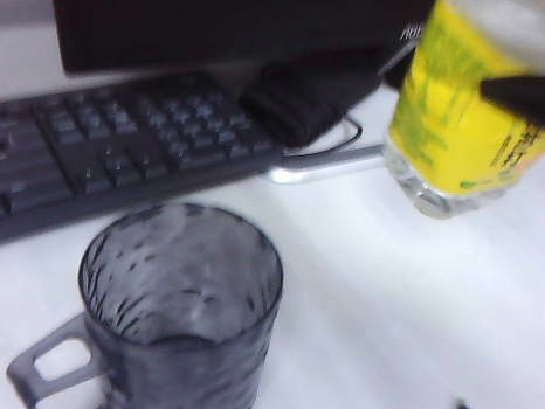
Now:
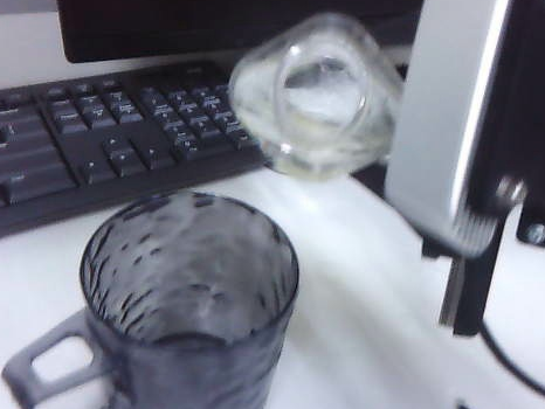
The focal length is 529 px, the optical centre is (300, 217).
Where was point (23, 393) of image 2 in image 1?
[27, 389]
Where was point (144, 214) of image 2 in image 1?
[138, 223]
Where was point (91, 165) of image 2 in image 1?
[89, 174]
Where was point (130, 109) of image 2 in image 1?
[126, 119]
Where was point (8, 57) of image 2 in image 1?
[7, 70]
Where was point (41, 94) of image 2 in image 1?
[40, 105]
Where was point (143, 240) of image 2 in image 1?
[137, 247]
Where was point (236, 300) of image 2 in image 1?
[226, 303]
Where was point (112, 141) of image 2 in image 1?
[109, 152]
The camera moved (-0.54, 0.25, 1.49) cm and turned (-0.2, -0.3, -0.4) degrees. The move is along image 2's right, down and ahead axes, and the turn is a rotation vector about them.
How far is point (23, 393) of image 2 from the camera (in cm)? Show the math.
Same point in image 1: (27, 389)
Lens distortion: small
Corrected for the turn = (27, 389) rotated by (0.2, 0.3, 0.4) degrees = (30, 385)
Parallax in y = 385 - 393 = -8 px, too small to triangulate
Estimated depth ~ 16.4 cm
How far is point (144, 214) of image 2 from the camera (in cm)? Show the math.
Same point in image 1: (138, 223)
Lens distortion: small
Corrected for the turn = (138, 223) rotated by (0.2, 0.3, 0.4) degrees = (141, 220)
Parallax in y = 220 - 214 = 6 px, too small to triangulate
Estimated depth ~ 21.4 cm
